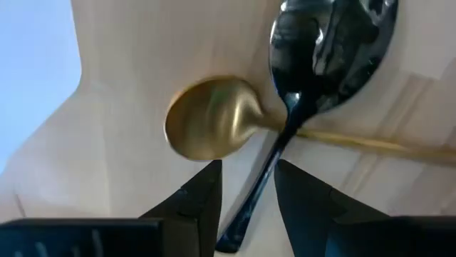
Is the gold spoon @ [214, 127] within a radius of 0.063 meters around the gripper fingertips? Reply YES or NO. YES
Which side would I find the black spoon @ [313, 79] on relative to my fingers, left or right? From what I can see, right.
